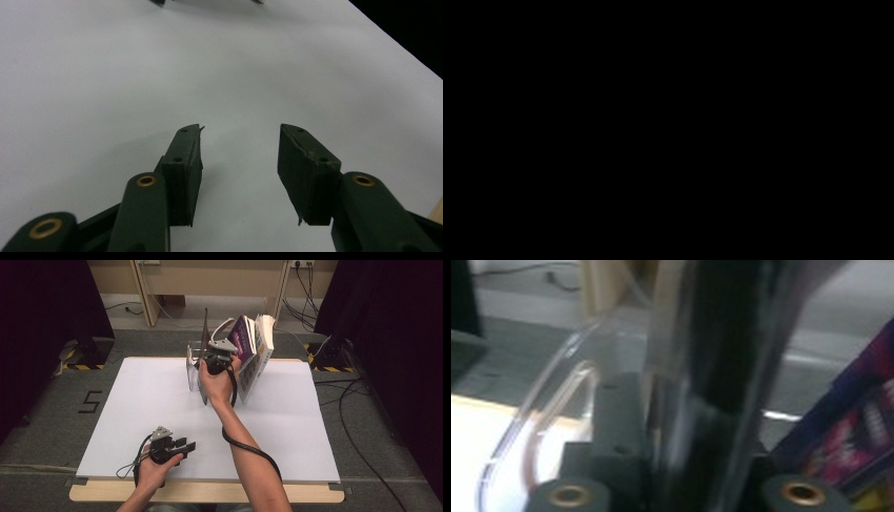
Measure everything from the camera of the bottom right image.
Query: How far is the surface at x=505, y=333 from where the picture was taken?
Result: Roughly 172 cm from the viewpoint.
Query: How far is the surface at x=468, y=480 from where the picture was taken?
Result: Roughly 37 cm from the viewpoint.
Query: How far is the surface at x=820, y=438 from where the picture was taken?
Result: Roughly 26 cm from the viewpoint.
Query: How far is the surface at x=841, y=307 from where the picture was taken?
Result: Roughly 188 cm from the viewpoint.
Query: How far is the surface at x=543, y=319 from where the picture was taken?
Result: Roughly 178 cm from the viewpoint.
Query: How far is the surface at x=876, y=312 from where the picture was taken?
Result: Roughly 186 cm from the viewpoint.
